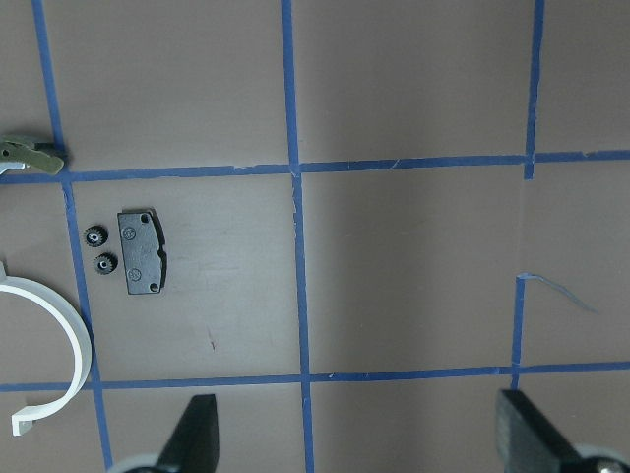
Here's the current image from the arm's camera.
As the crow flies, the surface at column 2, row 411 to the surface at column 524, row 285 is sixty-two centimetres.
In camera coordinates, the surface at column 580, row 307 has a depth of fifty-one centimetres.
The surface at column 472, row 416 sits fifty-four centimetres from the camera.
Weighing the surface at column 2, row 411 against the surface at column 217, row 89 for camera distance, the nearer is the surface at column 217, row 89.
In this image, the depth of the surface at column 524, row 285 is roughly fifty centimetres.
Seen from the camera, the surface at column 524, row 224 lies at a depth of forty-nine centimetres.
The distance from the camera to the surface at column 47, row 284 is fifty centimetres.
